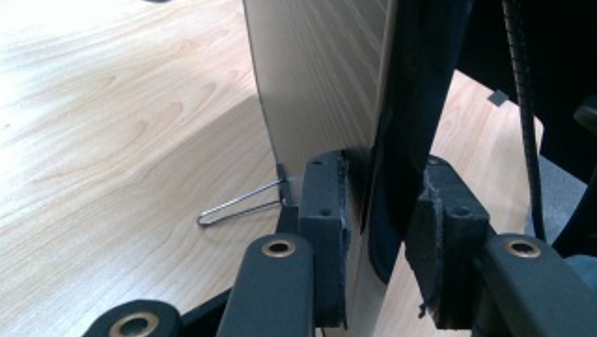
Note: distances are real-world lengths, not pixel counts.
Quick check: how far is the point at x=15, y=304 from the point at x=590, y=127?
roughly 513 millimetres
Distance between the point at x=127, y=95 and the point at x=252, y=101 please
roughly 116 millimetres
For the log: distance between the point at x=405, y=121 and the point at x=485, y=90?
roughly 589 millimetres
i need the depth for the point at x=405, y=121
roughly 76 millimetres
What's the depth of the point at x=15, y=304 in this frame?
roughly 244 millimetres
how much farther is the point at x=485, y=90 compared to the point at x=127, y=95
roughly 208 millimetres
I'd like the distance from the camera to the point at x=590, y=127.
roughly 404 millimetres
